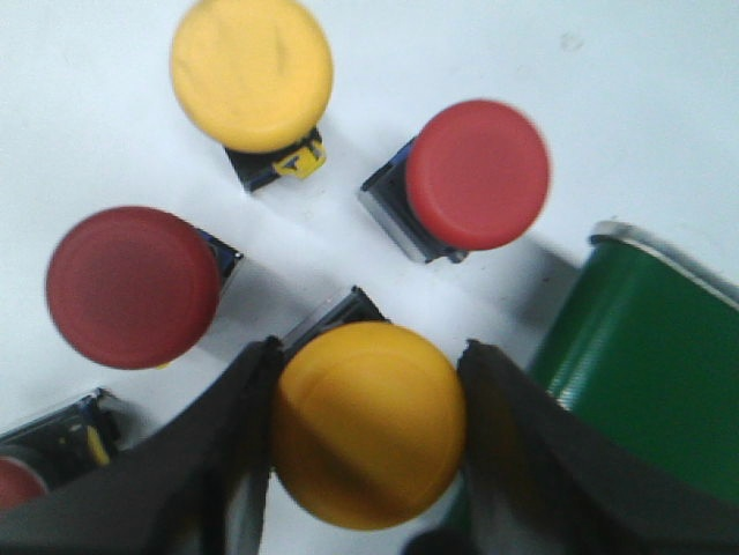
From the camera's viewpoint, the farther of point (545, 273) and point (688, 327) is point (545, 273).
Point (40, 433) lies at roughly 0.163 m from the camera.
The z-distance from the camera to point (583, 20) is 0.233 m.
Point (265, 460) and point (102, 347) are 0.066 m apart.
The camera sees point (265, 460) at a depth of 0.084 m.
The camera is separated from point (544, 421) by 0.078 m.
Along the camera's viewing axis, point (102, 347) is 0.131 m out.
